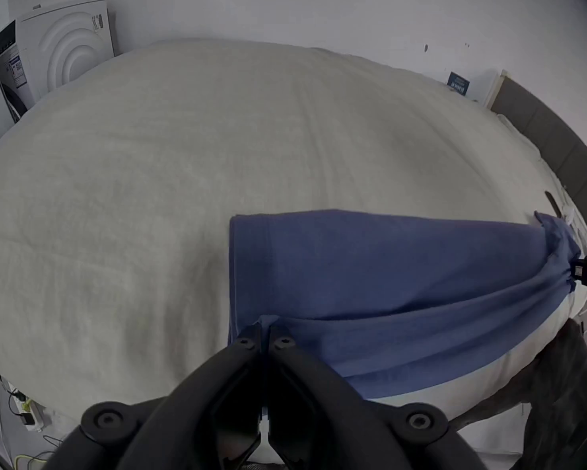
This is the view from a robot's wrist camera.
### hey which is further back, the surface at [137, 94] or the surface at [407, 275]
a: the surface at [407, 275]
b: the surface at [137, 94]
b

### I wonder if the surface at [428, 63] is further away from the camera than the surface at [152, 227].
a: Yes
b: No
a

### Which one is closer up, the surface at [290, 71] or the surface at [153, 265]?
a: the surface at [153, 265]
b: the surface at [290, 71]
a

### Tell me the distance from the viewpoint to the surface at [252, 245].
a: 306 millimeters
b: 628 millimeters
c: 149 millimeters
c

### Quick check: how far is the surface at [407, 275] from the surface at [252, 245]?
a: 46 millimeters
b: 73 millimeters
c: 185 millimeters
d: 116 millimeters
d

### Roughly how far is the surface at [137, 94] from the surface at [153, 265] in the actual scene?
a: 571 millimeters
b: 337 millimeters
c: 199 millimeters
b

